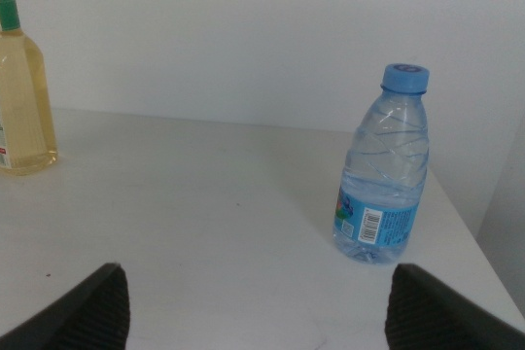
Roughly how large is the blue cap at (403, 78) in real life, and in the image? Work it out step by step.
Physical size ≈ 3.0 cm
Edge pixels: (384, 75), (427, 82)
Size in pixels = sqrt((427 - 384)^2 + (82 - 75)^2) = 44 px
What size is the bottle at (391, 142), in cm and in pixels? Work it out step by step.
Physical size ≈ 16.8 cm
Edge pixels: (363, 262), (410, 64)
Size in pixels = sqrt((410 - 363)^2 + (262 - 64)^2) = 204 px
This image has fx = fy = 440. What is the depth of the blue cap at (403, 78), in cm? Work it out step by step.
Depth = focal length * physical size / size in pixels = 440 * 3.0 / 44 = 30.0 cm
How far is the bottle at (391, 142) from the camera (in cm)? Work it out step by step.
Depth = focal length * physical size / size in pixels = 440 * 16.8 / 204 = 36.2 cm
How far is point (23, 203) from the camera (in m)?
0.43
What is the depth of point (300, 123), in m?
0.66
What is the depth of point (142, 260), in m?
0.37
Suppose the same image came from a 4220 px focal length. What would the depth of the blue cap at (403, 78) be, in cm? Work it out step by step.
Depth = focal length * physical size / size in pixels = 4220 * 3.0 / 44 = 287.7 cm
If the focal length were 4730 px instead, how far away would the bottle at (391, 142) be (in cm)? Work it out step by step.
Depth = focal length * physical size / size in pixels = 4730 * 16.8 / 204 = 389.5 cm
